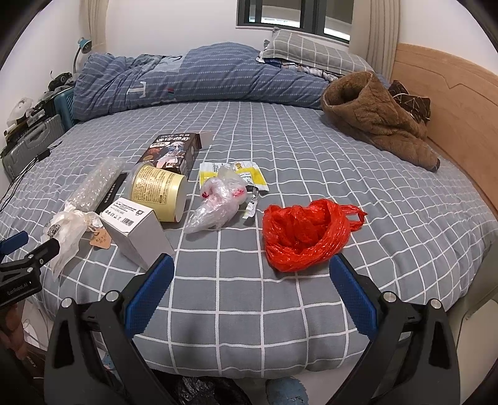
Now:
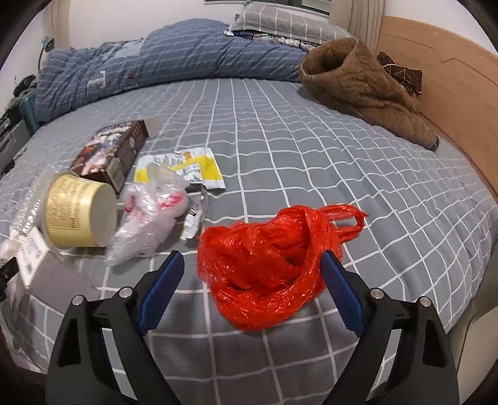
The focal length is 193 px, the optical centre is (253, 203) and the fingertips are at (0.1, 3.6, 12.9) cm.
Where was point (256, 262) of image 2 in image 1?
[297, 223]
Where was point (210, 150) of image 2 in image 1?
[255, 164]
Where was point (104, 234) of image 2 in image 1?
[180, 212]
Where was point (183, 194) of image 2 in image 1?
[245, 190]
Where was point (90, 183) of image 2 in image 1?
[174, 173]
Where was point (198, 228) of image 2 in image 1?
[255, 212]
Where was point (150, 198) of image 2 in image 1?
[225, 188]
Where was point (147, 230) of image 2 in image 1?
[222, 209]
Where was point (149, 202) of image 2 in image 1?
[225, 191]
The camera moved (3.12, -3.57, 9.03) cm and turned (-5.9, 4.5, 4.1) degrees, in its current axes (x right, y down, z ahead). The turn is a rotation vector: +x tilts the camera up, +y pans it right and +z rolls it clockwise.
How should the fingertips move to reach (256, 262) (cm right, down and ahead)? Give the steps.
Same point in image 1: (297, 223)
Lens distortion: small
Without the rotation = (297, 223) rotated by (5.9, -4.5, -4.1) degrees = (282, 200)
Parallax in y = 200 - 262 = -62 px
Pixels from centre = 200 - 203 = -3 px
Depth = (focal length * move down - pixels from centre * move ahead) / parallax = (193 * (-3.57) - (-3) * 9.03) / (-62) = (-689.01 - (-27.09)) / (-62) = -661.92 / (-62) = 10.7 cm
Right of the camera = (x - centre x) * depth / focal length = (256 - 253) * 10.7 / 193 = 0.2 cm
Down from the camera = (y - centre y) * depth / focal length = (262 - 203) * 10.7 / 193 = 3.3 cm
From the fingertips = (right, down, depth) - fingertips = (0.2, 3.3, 10.7) - (0.1, 3.6, 12.9) = (0.1, -0.3, -2.2) cm
If I closed now, would that point be between the fingertips? yes
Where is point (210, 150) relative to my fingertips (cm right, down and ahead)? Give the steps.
Same point in image 1: (255, 164)
Lens distortion: too large to triangulate
Depth ~ 26.4 cm
Right of the camera ~ -6.2 cm
Down from the camera ~ -7.5 cm
From the fingertips = (right, down, depth) - fingertips = (-6.2, -7.5, 26.4) - (0.1, 3.6, 12.9) = (-6.3, -11.1, 13.5) cm
If I closed now, would that point be between the fingertips? no
